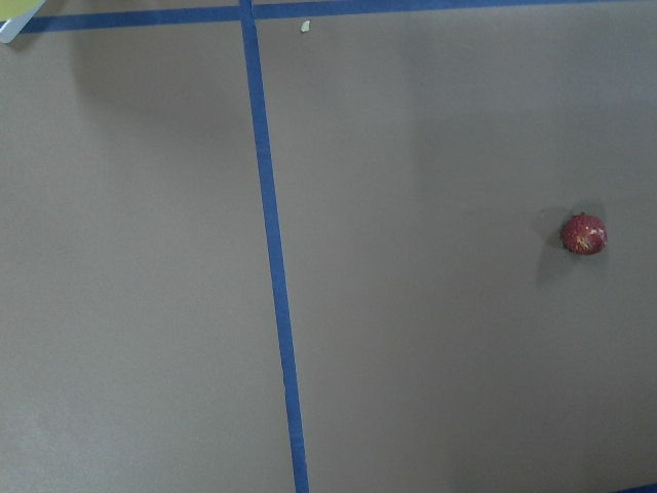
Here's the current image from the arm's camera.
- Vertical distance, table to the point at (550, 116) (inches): 0.0
